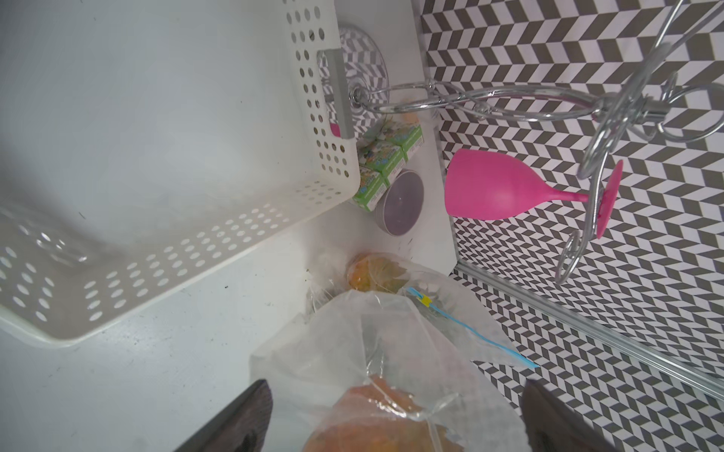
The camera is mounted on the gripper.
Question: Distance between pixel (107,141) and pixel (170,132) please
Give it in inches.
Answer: roughly 1.9 in

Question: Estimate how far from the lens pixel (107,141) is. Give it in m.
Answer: roughly 0.225 m

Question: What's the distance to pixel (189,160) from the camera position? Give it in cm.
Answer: roughly 27.1 cm

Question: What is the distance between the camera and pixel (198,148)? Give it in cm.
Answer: roughly 27.3 cm

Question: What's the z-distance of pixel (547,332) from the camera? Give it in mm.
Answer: roughly 743 mm

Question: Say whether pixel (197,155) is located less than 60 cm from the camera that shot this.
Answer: yes

